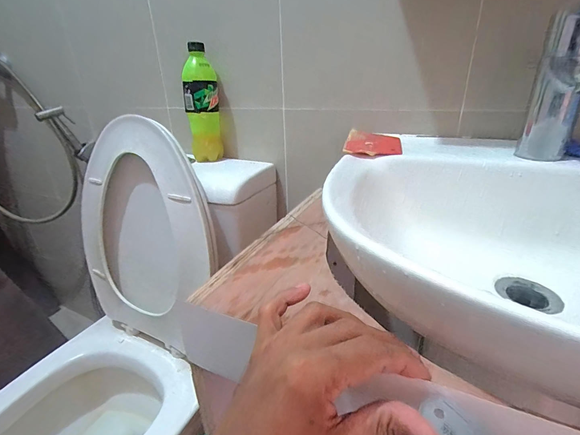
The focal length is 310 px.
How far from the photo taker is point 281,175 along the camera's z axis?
0.622 m

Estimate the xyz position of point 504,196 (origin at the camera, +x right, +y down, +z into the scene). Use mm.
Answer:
(268, -26, 381)

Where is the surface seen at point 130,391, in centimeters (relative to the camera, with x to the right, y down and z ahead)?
(-39.1, 42.6, 75.2)

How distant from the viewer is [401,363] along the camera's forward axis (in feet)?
0.622

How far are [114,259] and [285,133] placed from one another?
1.450 feet

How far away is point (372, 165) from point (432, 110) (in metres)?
0.156

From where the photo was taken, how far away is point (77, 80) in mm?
766

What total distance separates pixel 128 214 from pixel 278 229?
0.364 meters

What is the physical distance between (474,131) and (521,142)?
8.8cm

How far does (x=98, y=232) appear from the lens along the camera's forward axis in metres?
0.632

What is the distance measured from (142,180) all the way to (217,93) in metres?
0.214

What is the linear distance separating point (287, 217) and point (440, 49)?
328mm

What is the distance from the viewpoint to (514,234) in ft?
1.267

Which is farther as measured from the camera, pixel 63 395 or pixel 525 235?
pixel 63 395

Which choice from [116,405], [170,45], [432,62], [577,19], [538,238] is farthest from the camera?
[116,405]

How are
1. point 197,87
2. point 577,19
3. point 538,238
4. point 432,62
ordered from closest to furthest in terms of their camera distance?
point 577,19 → point 538,238 → point 432,62 → point 197,87

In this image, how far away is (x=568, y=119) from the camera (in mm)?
342

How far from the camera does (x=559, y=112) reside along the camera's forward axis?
0.343m

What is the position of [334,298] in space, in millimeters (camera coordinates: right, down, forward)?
(44, 79, 296)

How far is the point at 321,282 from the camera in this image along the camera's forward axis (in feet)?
1.046

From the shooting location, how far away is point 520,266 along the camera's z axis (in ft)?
1.251

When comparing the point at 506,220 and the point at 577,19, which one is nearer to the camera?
the point at 577,19
